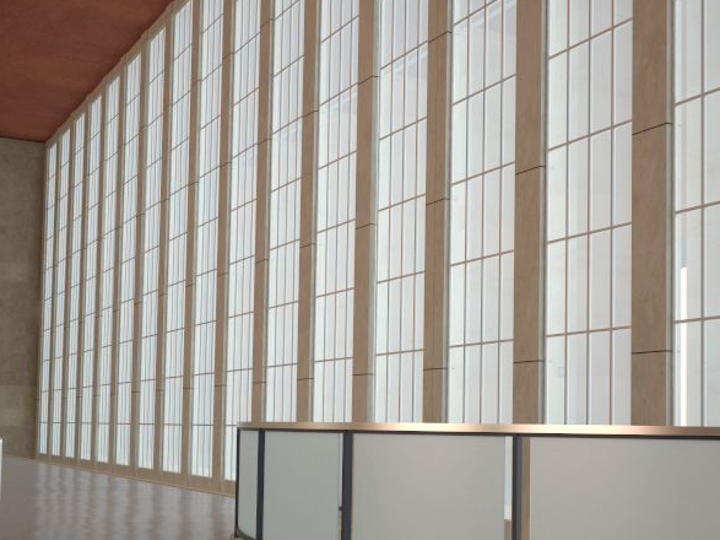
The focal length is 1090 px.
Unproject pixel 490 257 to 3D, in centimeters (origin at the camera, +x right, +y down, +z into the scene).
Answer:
(252, -24, 2104)

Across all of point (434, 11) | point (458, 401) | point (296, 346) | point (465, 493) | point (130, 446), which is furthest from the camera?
point (130, 446)

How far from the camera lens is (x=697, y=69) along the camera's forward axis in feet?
53.9

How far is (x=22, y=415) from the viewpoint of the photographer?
198 feet

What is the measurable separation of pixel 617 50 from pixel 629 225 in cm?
298

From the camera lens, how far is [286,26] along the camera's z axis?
3158 centimetres

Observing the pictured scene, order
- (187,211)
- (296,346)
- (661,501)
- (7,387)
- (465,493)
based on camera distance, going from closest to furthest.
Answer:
(661,501) → (465,493) → (296,346) → (187,211) → (7,387)

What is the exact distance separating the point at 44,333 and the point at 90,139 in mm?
12959

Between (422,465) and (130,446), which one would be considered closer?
(422,465)

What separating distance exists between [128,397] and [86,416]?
726cm

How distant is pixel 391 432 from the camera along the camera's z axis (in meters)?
11.5

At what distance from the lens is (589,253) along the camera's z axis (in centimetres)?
1829

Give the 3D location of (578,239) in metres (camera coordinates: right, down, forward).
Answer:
(3.76, -0.51, 18.65)

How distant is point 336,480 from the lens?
12.2m

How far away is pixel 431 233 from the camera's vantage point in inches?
902

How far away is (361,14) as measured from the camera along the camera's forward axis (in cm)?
2686

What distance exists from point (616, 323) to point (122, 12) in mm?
30552

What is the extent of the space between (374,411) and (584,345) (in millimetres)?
7701

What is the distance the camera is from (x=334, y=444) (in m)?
12.3

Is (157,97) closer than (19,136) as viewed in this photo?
Yes

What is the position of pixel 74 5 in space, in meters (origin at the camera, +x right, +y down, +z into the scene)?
(-10.67, -9.82, 42.40)

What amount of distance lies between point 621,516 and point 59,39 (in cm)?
4089

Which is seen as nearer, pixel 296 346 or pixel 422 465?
pixel 422 465
